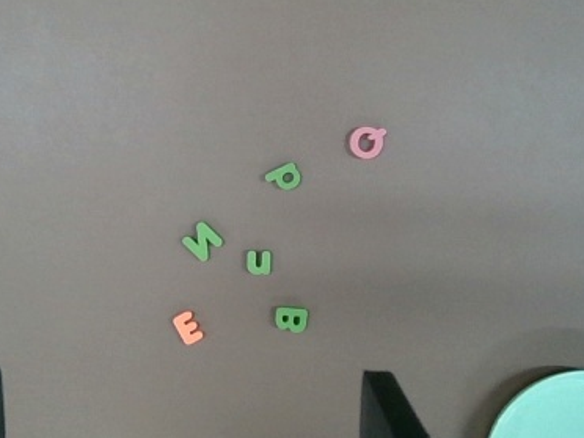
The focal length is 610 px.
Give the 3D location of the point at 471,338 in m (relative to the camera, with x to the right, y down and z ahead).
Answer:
(0.185, 0.123, 0.671)

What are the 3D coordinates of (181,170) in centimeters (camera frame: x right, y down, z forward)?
(-11.3, -5.0, 60.8)

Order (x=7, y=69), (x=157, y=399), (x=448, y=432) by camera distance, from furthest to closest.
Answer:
1. (x=448, y=432)
2. (x=157, y=399)
3. (x=7, y=69)

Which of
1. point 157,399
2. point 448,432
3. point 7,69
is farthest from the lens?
point 448,432

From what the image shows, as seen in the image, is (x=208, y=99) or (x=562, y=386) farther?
(x=562, y=386)

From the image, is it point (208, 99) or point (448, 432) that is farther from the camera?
point (448, 432)

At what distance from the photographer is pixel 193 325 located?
0.625m

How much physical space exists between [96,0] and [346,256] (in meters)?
0.362

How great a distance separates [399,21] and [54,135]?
0.368 metres

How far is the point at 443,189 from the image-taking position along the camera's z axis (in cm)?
64.6

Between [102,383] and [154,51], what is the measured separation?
0.346 m

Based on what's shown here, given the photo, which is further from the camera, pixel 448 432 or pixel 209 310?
pixel 448 432

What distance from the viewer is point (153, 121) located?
1.960ft

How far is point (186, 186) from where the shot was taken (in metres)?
0.610

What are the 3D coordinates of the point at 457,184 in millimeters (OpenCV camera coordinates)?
(168, -37, 648)

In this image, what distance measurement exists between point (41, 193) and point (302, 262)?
0.275 metres

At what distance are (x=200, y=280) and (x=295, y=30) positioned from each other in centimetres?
27.1

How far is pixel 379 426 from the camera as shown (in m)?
0.140

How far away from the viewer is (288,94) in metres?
0.612

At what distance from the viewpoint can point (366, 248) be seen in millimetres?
643

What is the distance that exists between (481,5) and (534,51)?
7.2cm

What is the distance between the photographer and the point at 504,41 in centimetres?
63.5

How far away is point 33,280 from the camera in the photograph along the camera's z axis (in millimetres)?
602
